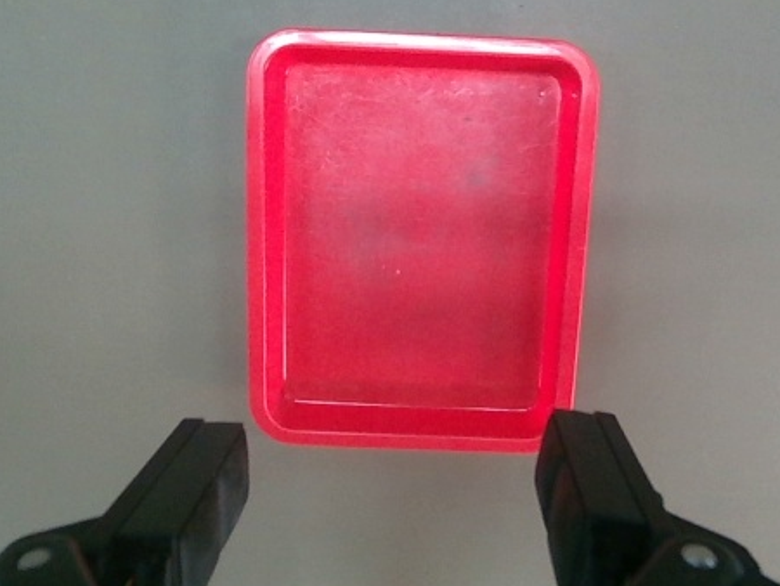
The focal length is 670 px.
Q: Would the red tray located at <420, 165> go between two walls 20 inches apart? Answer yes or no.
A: Yes.
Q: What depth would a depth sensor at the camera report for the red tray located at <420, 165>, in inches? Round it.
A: 21
